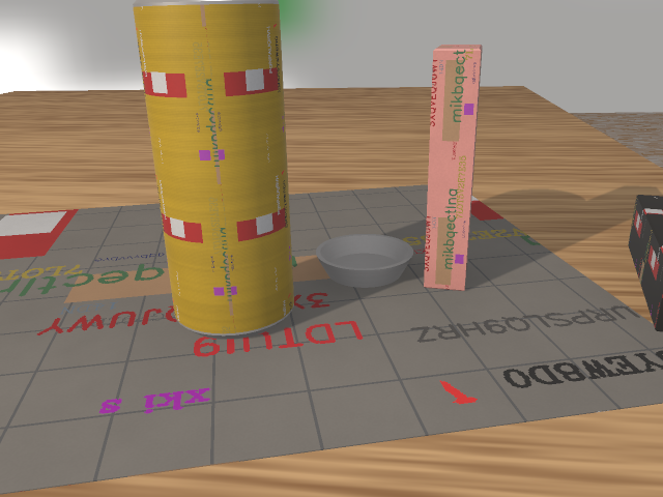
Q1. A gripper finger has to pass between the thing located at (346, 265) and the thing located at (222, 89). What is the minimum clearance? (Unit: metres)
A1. roughly 0.023 meters

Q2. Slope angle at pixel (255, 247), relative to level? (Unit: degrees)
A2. roughly 90 degrees

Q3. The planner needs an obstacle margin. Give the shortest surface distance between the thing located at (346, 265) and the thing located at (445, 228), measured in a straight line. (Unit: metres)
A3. roughly 0.007 meters

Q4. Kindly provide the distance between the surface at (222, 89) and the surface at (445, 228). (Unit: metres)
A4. roughly 0.123 meters

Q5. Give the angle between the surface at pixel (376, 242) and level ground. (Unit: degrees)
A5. roughly 64 degrees

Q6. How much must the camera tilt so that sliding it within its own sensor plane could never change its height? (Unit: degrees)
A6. roughly 68 degrees

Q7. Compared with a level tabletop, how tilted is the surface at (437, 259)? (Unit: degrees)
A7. roughly 90 degrees

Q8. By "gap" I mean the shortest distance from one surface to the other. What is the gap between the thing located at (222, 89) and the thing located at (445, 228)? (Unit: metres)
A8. roughly 0.065 meters

